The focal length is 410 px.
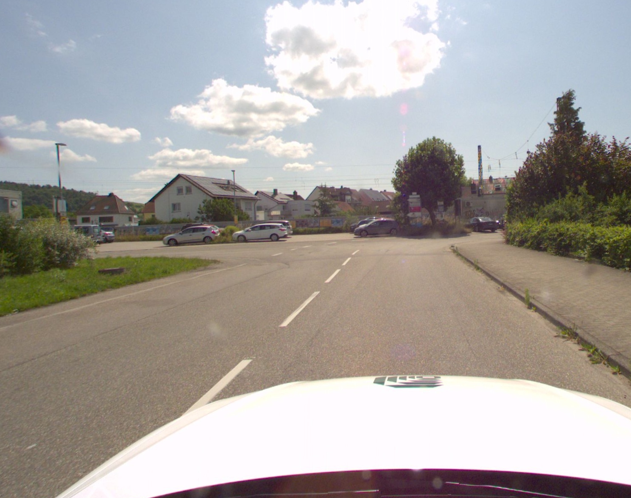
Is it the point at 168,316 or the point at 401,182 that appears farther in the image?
the point at 401,182

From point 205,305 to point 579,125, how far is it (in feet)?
72.4

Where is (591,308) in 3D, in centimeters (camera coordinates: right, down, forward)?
(407, 89, 546)

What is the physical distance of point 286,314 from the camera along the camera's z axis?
24.2ft

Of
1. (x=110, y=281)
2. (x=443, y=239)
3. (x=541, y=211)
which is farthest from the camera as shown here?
(x=443, y=239)

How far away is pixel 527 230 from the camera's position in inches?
612

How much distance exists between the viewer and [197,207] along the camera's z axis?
71957 millimetres

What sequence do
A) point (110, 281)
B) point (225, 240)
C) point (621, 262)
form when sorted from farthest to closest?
point (225, 240), point (110, 281), point (621, 262)

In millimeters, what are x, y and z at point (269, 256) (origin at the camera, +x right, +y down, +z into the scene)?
(-2146, 358, 22472)

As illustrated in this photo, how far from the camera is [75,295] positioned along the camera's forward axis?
12.5m

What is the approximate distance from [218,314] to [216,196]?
64.5 m

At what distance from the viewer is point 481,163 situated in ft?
194

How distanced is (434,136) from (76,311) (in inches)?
1348

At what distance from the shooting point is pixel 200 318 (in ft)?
25.8

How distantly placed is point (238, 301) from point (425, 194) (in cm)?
3034

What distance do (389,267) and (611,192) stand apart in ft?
35.5

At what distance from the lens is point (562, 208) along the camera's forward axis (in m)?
15.0

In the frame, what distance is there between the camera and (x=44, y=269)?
66.7ft

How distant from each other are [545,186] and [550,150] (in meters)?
2.07

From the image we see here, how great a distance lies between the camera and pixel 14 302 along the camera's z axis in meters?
11.4

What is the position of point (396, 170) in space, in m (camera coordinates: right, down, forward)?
(7.94, -7.54, 38.71)

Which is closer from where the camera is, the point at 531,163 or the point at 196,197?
the point at 531,163

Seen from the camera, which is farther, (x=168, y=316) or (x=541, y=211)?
(x=541, y=211)
